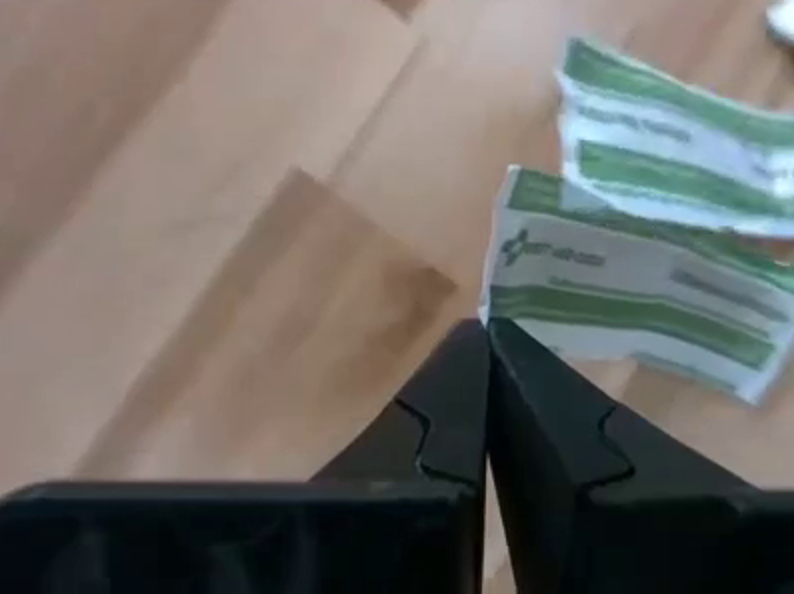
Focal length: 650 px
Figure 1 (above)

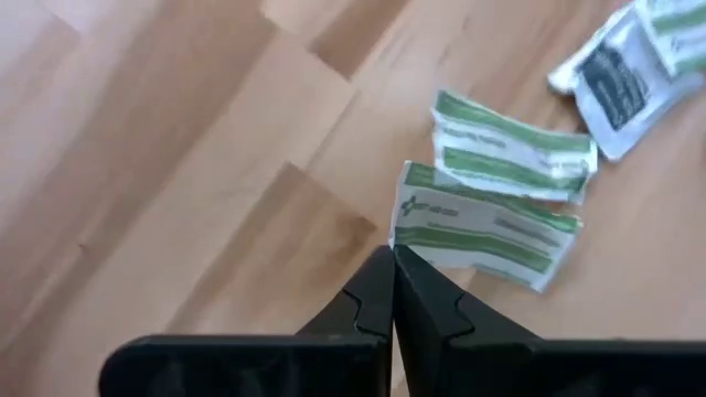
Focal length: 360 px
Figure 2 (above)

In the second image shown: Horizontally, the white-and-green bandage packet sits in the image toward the right.
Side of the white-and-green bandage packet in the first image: right.
